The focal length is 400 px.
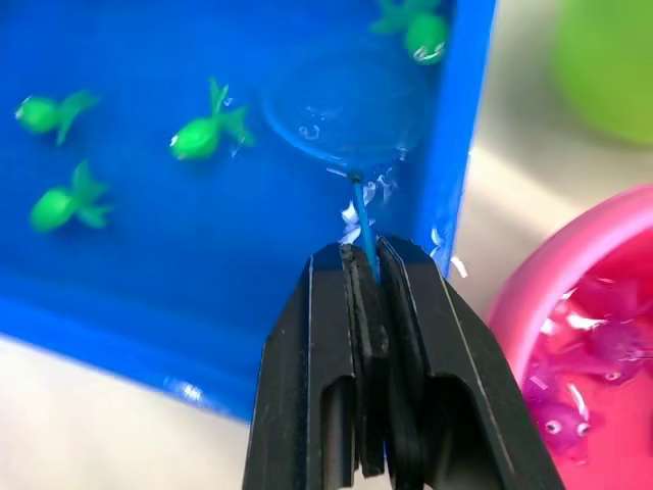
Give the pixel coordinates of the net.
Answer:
(341, 107)

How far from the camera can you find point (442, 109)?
11.1 centimetres

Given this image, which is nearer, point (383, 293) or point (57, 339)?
point (383, 293)

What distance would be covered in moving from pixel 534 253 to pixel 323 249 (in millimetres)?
62

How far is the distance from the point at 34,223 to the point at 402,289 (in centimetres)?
17.6

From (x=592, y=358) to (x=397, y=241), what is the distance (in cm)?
11.4

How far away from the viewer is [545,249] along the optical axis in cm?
10.6

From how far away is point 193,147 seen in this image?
17.0cm

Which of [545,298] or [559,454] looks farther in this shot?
[559,454]

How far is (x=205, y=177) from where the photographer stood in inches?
6.85

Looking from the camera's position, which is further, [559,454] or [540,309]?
[559,454]

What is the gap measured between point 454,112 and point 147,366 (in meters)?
0.104

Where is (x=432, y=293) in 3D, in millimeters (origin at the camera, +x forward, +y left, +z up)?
(67, -18, -9)

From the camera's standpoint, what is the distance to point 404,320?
0.213 ft

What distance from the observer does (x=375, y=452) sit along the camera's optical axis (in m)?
0.065

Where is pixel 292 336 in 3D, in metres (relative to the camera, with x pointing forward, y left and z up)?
(0.064, 0.005, -0.015)

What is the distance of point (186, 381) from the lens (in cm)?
9.3

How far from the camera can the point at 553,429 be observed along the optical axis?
141mm
